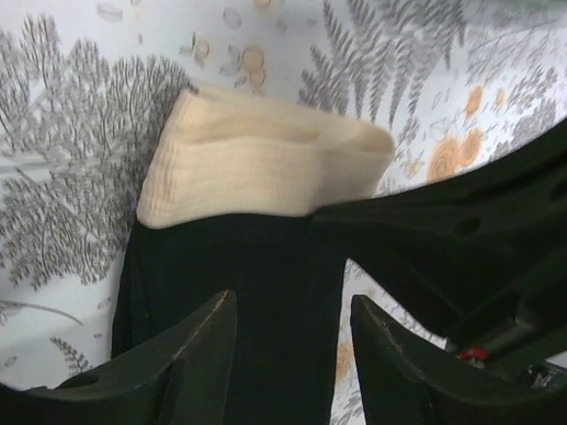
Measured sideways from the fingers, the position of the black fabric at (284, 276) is 0.5 cm left.
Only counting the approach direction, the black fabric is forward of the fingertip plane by 5.3 cm.
